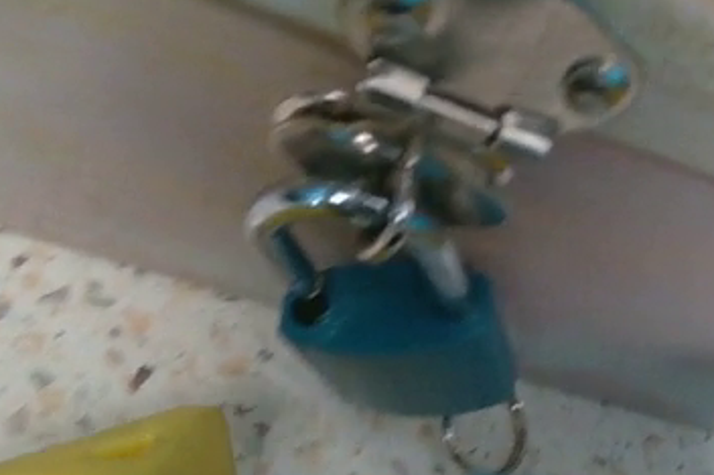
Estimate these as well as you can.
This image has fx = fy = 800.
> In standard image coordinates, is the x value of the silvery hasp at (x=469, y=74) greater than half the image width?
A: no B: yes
B
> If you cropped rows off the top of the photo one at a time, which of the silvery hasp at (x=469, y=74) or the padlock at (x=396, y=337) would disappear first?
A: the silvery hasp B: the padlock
A
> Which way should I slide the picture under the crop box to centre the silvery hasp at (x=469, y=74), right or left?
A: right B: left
B
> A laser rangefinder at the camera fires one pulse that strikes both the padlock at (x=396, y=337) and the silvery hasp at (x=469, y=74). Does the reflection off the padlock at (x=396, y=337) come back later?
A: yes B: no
A
